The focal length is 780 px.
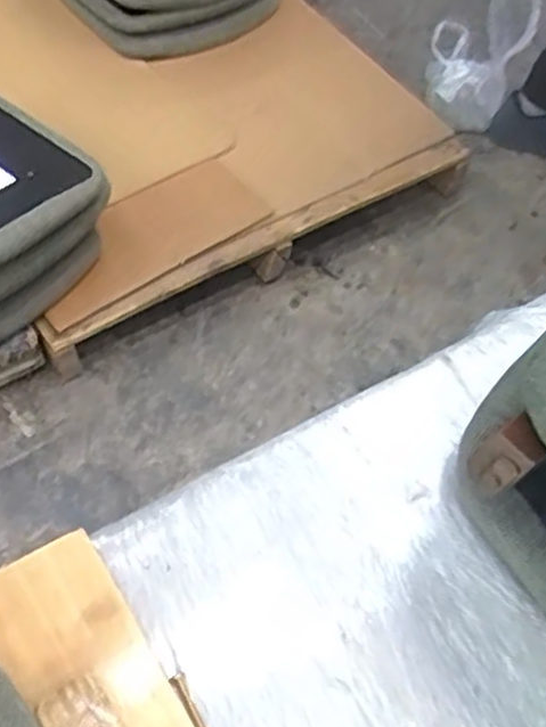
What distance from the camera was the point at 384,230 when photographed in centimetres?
173.1

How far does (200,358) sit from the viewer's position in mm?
1514

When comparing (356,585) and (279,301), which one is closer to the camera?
(356,585)

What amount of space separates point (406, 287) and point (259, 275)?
31.0 centimetres

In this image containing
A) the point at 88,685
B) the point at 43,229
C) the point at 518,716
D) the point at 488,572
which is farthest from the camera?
the point at 43,229

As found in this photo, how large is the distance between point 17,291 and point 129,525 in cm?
87.3

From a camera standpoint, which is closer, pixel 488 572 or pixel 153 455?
pixel 488 572

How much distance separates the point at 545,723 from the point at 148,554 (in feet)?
0.91

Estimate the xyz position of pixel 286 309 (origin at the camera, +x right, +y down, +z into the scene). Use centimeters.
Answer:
(2.8, -10.7, 160.3)

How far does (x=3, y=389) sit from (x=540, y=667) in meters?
1.16

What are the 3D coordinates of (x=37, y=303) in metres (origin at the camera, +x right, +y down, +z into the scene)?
(-0.403, -0.099, 1.348)

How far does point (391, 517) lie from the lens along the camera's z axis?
1.781 feet

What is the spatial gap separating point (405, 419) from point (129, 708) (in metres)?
0.29

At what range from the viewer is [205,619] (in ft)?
1.64

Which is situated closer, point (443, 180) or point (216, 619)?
point (216, 619)

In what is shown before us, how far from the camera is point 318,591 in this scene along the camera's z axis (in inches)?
20.19

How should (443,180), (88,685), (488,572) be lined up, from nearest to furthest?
(88,685), (488,572), (443,180)

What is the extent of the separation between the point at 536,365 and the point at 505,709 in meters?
0.22

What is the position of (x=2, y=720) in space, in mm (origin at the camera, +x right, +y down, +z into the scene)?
(-142, 188, 394)

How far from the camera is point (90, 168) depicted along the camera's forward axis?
129.9cm

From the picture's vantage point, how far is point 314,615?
0.50 m

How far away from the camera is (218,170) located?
1.60 metres

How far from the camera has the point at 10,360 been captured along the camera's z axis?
135.0 cm
